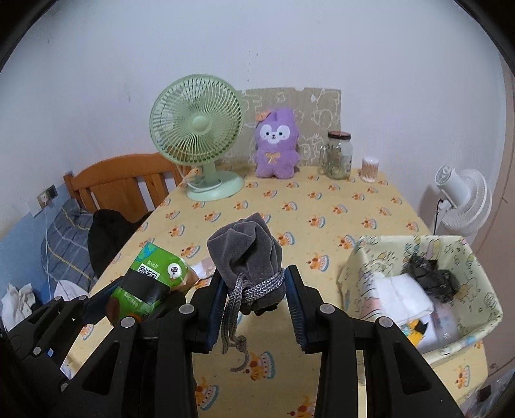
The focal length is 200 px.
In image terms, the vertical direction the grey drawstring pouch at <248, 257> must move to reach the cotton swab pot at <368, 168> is up.
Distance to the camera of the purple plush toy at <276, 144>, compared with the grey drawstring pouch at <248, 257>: farther.
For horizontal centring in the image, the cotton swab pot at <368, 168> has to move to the left.
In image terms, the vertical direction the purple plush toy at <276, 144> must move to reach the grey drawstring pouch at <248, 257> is down.
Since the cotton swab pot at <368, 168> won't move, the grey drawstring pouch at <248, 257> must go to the right in the image to meet it.
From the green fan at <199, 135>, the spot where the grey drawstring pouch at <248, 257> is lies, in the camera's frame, 11.8 cm right, 20.4 cm down and 28.2 cm back.
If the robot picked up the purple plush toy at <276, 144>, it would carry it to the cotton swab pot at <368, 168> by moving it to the right in the frame.
